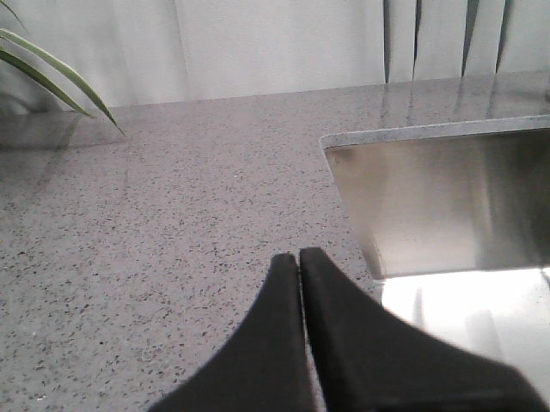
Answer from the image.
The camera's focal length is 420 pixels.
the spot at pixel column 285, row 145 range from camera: 44.8cm
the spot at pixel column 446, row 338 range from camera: 26.1cm
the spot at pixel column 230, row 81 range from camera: 61.0cm
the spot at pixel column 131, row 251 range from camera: 29.3cm
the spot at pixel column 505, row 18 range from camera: 56.8cm
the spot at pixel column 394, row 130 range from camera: 46.3cm
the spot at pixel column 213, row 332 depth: 22.3cm
